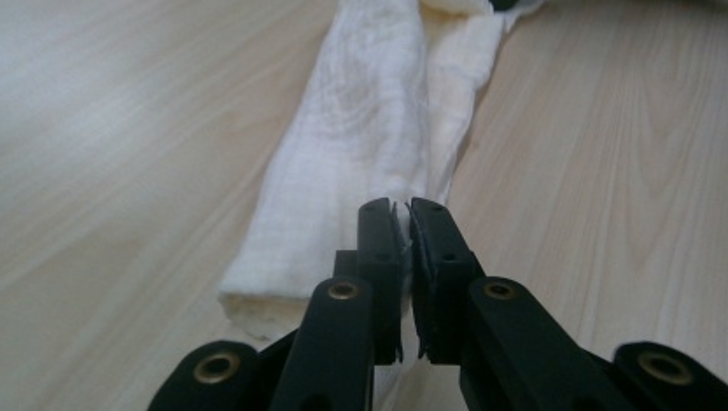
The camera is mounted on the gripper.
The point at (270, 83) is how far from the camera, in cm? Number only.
19.5
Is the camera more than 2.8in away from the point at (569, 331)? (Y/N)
Y.
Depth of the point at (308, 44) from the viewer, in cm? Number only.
21.6
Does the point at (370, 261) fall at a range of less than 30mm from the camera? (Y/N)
N.
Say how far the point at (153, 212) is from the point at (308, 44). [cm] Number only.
12.8
